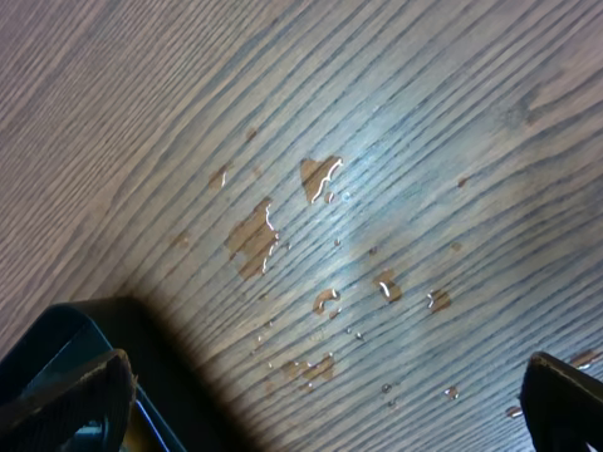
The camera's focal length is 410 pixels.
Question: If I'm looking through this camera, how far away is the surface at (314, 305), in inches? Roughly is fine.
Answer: About 9 in.

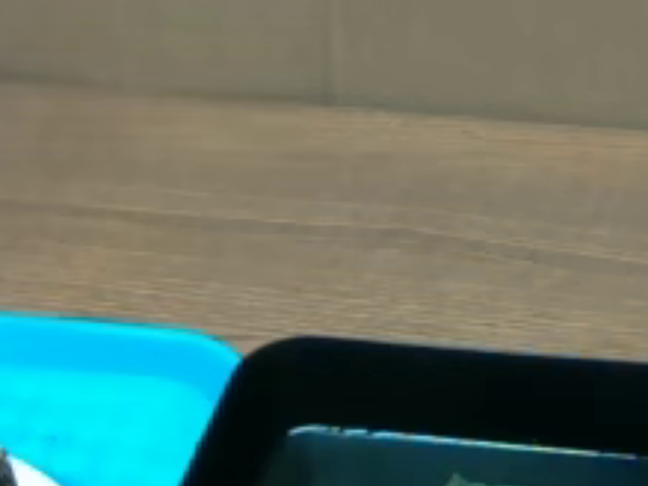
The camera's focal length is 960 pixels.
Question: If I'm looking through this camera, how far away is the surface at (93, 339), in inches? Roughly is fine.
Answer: About 17 in.

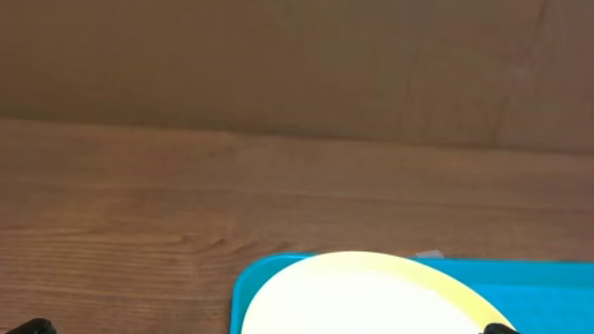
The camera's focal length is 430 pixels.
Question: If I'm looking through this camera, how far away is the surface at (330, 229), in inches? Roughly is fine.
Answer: About 17 in.

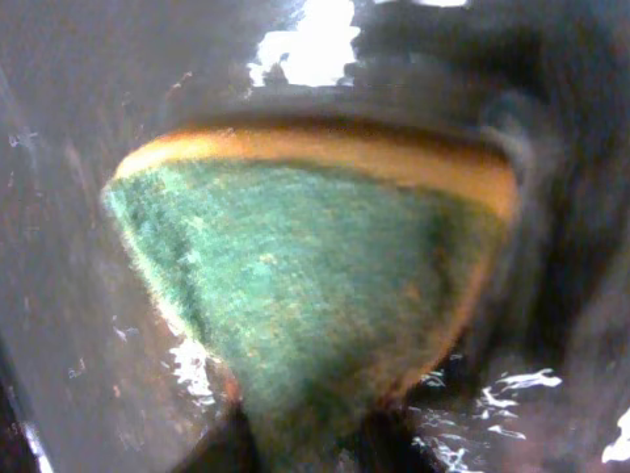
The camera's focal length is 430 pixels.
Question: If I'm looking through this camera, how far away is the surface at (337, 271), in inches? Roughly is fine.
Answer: About 3 in.

